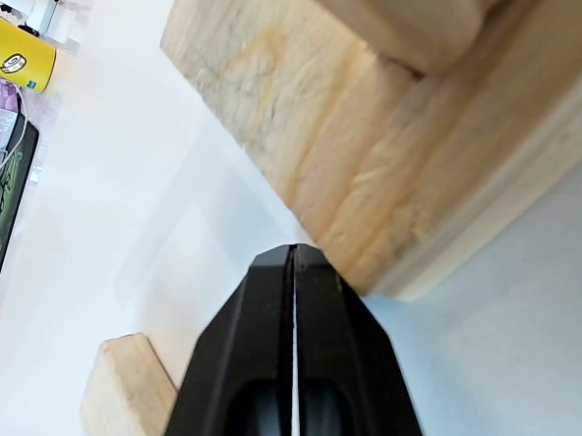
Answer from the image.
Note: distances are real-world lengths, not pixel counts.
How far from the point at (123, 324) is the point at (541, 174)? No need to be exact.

Estimated: 0.20 m.

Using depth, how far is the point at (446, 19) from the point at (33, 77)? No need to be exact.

Close to 0.54 m.

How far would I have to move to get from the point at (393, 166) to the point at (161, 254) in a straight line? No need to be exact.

About 0.13 m apart.

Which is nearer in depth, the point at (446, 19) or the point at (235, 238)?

The nearer one is the point at (446, 19).

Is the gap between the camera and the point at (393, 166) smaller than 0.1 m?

yes

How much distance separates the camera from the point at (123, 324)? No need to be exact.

I'd say 0.17 m.

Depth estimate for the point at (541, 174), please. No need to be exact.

Around 0.06 m.

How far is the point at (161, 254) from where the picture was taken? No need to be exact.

It's roughly 0.16 m from the lens.

